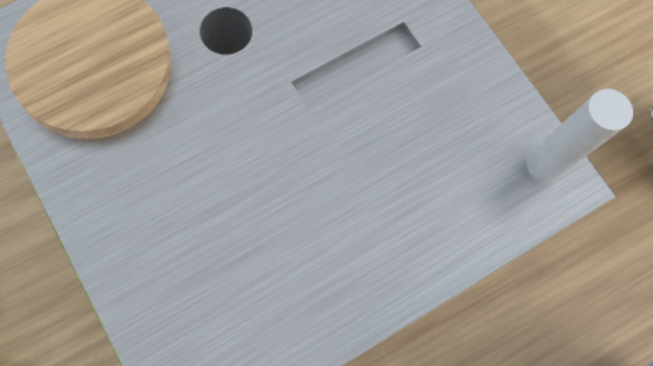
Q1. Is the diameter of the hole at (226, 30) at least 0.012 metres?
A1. Yes.

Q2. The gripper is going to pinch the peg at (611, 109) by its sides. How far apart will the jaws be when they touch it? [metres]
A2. Approx. 0.012 metres.

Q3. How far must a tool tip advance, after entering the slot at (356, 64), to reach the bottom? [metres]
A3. Approx. 0.005 metres.

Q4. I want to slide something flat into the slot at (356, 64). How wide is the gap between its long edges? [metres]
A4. Approx. 0.011 metres.

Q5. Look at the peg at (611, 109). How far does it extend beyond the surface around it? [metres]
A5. Approx. 0.051 metres.

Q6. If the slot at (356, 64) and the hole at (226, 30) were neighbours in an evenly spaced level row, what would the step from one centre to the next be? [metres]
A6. Approx. 0.047 metres.

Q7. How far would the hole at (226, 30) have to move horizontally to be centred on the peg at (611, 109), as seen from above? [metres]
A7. Approx. 0.116 metres.

